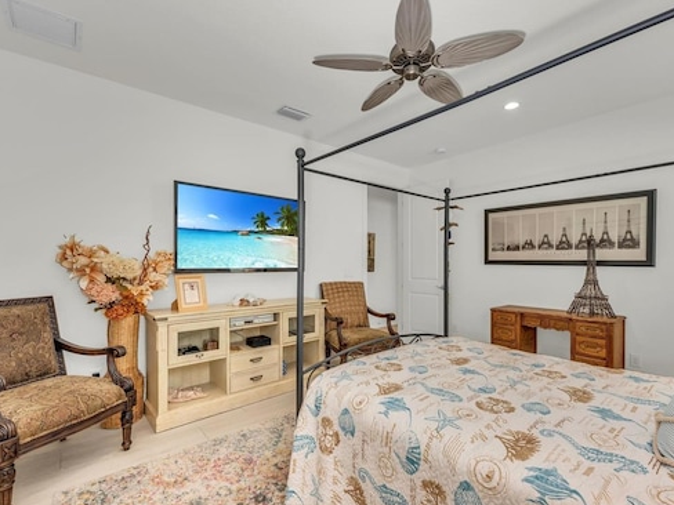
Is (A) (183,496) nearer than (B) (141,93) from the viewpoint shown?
Yes

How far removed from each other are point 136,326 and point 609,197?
14.4 ft

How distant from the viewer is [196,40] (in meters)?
2.31

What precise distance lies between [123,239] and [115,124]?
933 millimetres

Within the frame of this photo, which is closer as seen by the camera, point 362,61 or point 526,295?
point 362,61

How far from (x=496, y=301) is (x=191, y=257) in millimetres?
3448

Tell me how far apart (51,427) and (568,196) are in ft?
15.1

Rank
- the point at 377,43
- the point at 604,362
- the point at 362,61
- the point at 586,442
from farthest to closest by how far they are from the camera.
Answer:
1. the point at 604,362
2. the point at 377,43
3. the point at 362,61
4. the point at 586,442

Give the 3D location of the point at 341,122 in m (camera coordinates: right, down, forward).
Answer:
(0.06, -1.34, 3.58)

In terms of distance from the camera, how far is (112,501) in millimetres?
1786

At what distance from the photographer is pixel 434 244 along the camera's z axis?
479 cm

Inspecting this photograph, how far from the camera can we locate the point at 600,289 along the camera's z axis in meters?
3.19

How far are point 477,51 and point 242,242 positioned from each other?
256 centimetres

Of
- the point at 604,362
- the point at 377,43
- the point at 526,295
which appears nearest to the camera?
the point at 377,43

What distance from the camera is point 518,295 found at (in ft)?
12.9

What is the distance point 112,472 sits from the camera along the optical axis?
204 centimetres

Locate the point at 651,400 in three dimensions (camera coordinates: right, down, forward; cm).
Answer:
(136, 64, 142)

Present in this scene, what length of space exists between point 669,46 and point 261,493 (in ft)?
12.4

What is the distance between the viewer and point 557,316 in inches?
126

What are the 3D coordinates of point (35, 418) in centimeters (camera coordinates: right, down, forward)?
(-155, 86, 180)

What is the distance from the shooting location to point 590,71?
101 inches

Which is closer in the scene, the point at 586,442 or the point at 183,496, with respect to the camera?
the point at 586,442

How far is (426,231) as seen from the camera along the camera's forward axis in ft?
16.1
